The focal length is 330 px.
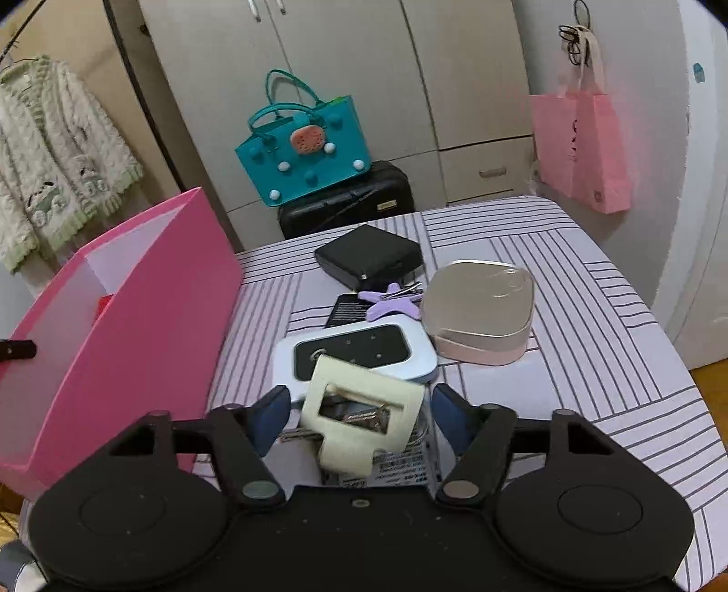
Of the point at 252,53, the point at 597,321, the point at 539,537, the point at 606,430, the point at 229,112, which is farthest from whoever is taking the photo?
the point at 229,112

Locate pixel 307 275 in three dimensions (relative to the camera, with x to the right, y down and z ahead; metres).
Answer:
(-0.051, -0.038, 0.326)

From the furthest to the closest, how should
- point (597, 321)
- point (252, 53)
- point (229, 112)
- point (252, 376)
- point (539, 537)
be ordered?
point (229, 112) → point (252, 53) → point (252, 376) → point (597, 321) → point (539, 537)

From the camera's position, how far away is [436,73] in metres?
0.798

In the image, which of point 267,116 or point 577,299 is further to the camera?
point 267,116

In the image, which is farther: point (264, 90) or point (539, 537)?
point (264, 90)

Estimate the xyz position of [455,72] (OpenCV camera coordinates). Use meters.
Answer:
(0.288, -0.723, 0.793)

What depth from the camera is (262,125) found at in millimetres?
821

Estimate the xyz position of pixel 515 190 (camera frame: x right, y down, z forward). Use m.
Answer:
(0.553, -0.436, 1.050)

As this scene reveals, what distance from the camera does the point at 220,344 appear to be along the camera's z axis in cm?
27.0

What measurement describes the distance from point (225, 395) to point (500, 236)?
10.94 inches

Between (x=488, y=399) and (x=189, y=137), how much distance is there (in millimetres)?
1142

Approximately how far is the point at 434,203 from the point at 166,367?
105.6 centimetres

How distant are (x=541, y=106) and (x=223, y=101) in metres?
0.894

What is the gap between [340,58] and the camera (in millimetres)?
757

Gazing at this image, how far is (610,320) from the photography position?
0.634 feet

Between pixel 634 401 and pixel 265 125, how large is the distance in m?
0.991

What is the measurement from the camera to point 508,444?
2.83 inches

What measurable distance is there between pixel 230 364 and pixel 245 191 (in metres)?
0.889

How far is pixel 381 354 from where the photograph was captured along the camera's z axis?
0.673 ft

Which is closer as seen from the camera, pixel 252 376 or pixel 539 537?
pixel 539 537

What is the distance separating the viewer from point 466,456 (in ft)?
0.221

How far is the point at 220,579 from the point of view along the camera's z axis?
34 millimetres
